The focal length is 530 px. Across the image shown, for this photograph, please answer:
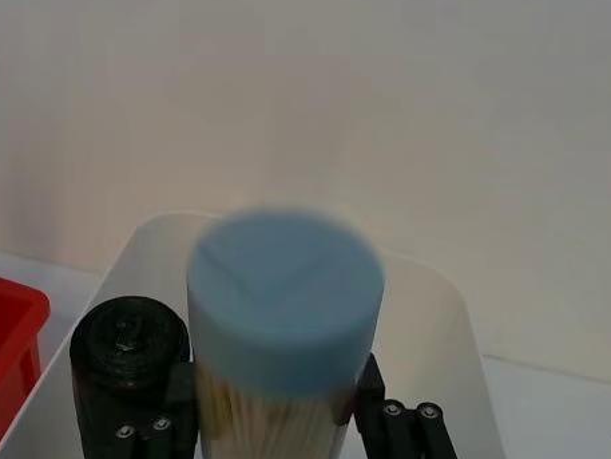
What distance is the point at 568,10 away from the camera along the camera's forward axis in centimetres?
28.0

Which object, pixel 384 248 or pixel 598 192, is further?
pixel 384 248

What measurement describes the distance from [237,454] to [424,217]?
257mm

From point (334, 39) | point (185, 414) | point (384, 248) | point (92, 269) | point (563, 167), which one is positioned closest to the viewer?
point (185, 414)

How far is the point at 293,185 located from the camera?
14.17 inches

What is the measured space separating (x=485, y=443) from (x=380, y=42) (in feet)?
0.693

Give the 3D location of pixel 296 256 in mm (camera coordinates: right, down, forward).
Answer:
(-2, 6, 119)

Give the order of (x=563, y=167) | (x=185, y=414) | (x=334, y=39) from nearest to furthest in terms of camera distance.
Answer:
(x=185, y=414) → (x=334, y=39) → (x=563, y=167)

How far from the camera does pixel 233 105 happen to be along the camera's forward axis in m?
0.327

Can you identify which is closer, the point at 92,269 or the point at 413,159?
the point at 413,159

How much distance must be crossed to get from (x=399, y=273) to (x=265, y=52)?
0.156 meters

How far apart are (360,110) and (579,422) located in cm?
28.3

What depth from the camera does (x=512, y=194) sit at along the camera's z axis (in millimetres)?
351

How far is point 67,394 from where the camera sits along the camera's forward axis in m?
0.236

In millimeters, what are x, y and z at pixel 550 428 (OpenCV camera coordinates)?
(175, 143, 399)

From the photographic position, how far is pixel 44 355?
1.172 feet

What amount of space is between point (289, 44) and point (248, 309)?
9.06 inches

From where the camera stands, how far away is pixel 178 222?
0.318 meters

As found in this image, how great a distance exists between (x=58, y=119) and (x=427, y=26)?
9.55 inches

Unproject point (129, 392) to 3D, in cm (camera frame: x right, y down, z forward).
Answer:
(-5.3, 4.9, 15.7)

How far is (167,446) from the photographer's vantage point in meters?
0.123

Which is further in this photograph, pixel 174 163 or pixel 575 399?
pixel 575 399

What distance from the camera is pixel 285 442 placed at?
132 millimetres
